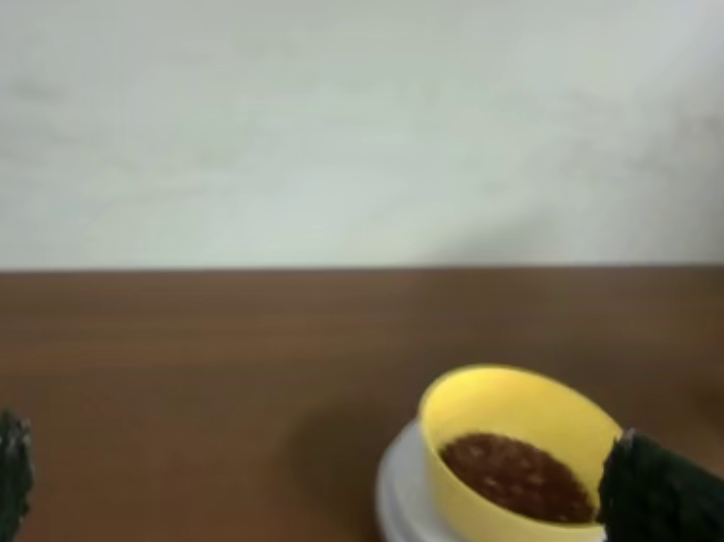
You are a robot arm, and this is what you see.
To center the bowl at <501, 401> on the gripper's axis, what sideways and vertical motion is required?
113 mm right; 192 mm down.
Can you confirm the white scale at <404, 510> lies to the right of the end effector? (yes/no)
Yes.
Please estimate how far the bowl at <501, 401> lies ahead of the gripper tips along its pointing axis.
240 mm.
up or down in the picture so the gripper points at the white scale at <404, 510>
Down.
